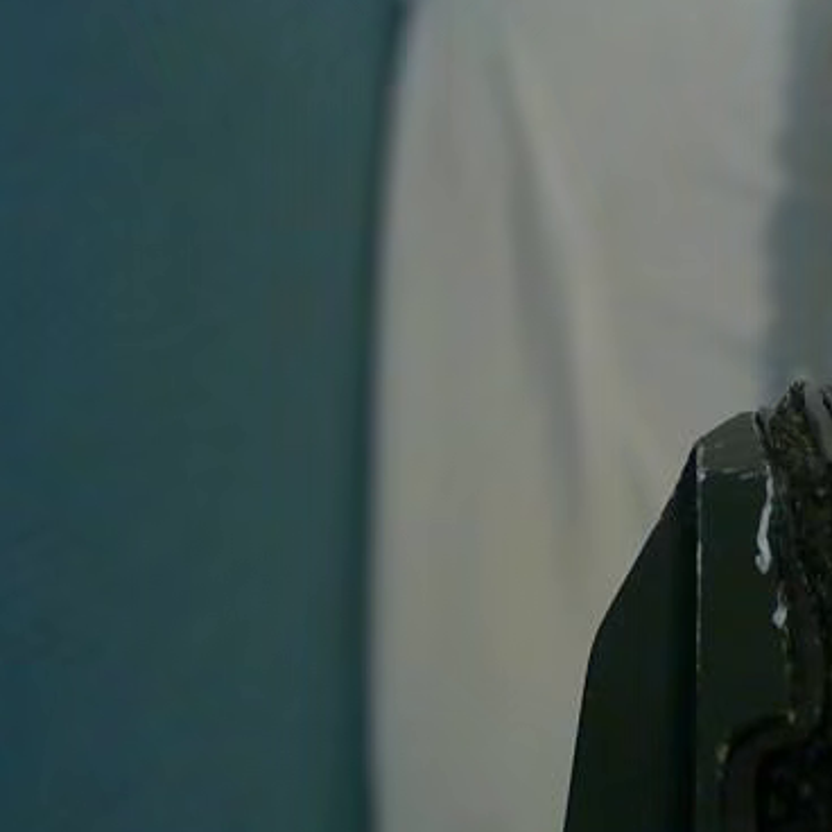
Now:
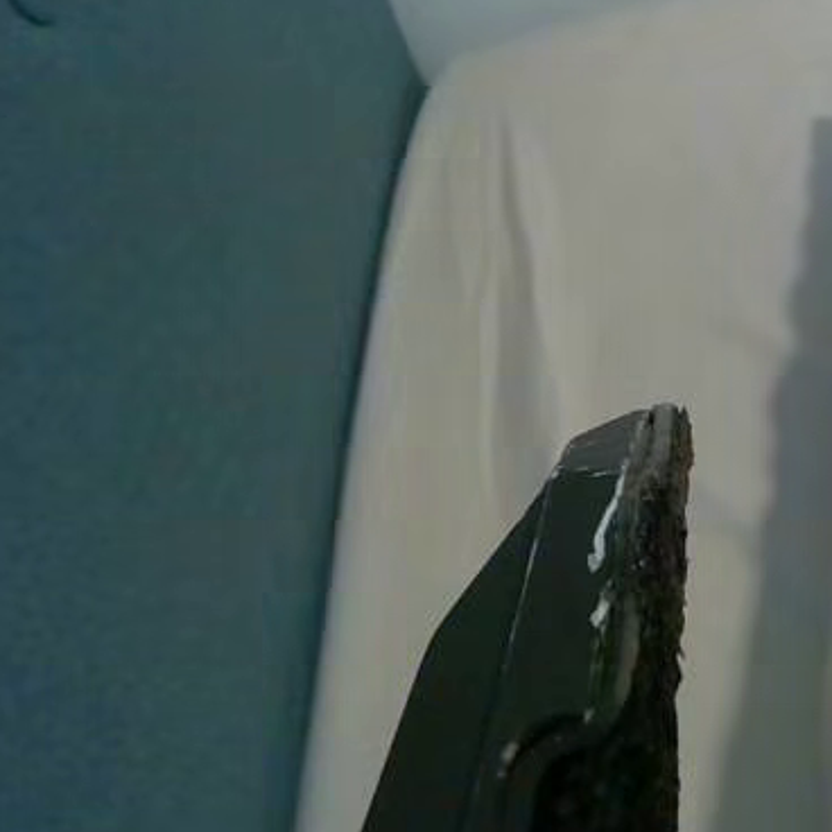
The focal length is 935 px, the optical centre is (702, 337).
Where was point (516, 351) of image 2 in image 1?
[526, 224]
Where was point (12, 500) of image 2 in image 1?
[98, 322]
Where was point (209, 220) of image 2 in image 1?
[230, 106]
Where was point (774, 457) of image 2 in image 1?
[774, 281]
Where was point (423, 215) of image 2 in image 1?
[425, 118]
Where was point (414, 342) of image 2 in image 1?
[430, 228]
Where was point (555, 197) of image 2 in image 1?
[548, 87]
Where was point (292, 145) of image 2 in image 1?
[296, 49]
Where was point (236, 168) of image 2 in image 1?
[248, 63]
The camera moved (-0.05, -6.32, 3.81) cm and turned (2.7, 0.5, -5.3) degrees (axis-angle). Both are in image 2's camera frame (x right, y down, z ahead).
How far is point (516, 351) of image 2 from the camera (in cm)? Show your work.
Match in image 1: (526, 224)
Lens distortion: small
Without the rotation = (526, 224) rotated by (-2.7, -0.5, 5.3) degrees = (528, 252)
Disparity in y = 252 - 351 = -99 px
Pixels from centre = 252 - 337 = -85 px
Depth = (focal length * move down - pixels from centre * move ahead) / disparity = (935 * (-6.32) - (-85) * 3.81) / (-99) = (-5909.2 - (-323.85)) / (-99) = -5585.35 / (-99) = 56.4 cm
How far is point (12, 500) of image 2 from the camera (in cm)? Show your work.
Match in image 1: (98, 322)
Lens distortion: small
Without the rotation = (98, 322) rotated by (-2.7, -0.5, 5.3) degrees = (89, 310)
Disparity in y = 310 - 500 = -190 px
Pixels from centre = 310 - 337 = -27 px
Depth = (focal length * move down - pixels from centre * move ahead) / disparity = (935 * (-6.32) - (-27) * 3.81) / (-190) = (-5909.2 - (-102.87)) / (-190) = -5806.33 / (-190) = 30.6 cm
